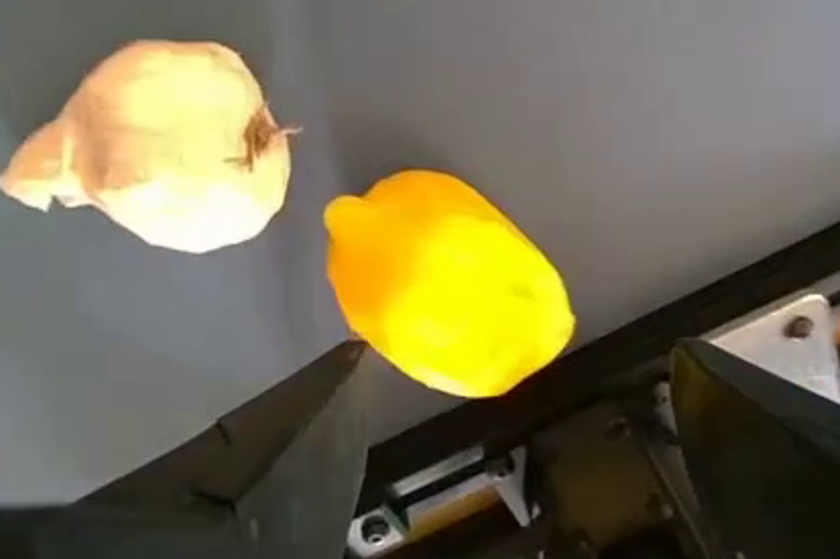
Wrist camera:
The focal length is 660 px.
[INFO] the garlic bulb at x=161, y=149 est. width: 5 cm
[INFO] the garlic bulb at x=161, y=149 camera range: 12 cm
